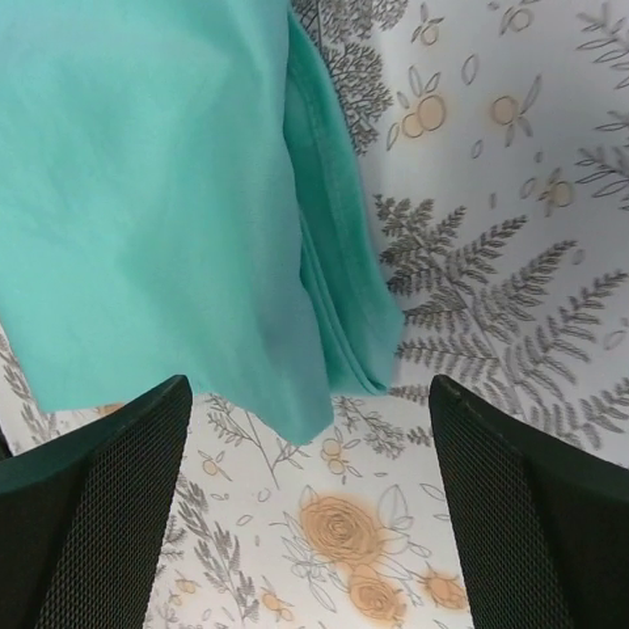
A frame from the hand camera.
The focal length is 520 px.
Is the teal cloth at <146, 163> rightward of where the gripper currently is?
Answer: No.
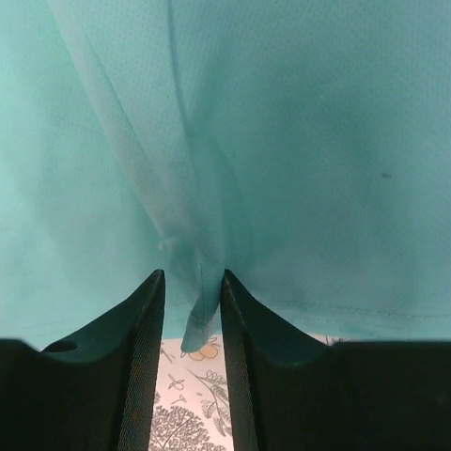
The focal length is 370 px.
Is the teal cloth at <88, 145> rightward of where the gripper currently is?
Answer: No.
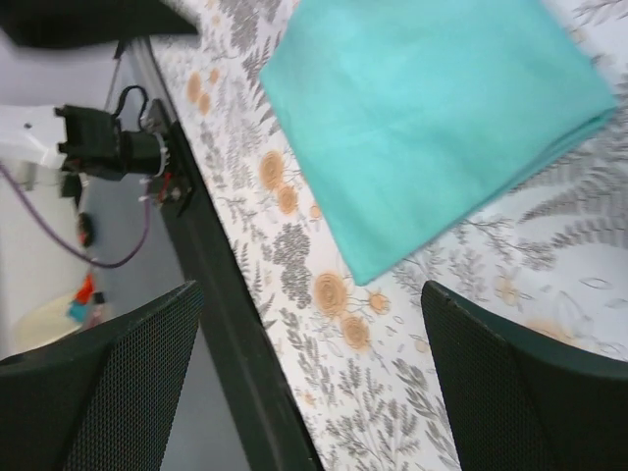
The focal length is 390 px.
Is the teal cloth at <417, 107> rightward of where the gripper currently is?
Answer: Yes.
